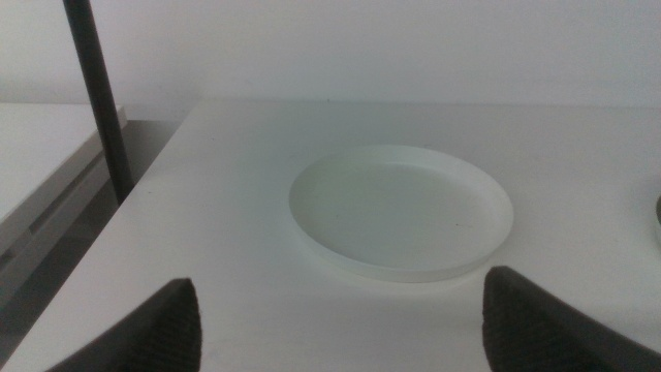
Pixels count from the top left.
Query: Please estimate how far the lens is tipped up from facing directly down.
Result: 58°
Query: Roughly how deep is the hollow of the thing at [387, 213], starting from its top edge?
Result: 1.5cm
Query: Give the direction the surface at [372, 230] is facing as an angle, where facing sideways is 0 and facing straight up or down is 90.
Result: 90°
